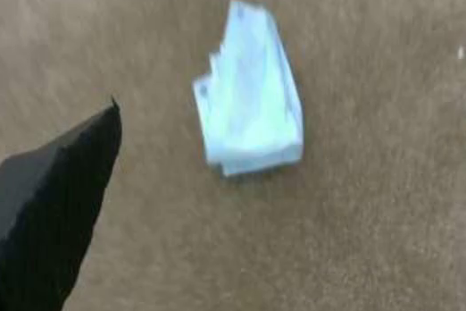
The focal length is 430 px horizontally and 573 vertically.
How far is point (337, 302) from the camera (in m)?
0.27
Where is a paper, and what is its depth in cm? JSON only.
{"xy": [248, 96], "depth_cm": 29.6}
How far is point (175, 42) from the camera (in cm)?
35.7
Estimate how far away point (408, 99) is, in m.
0.32
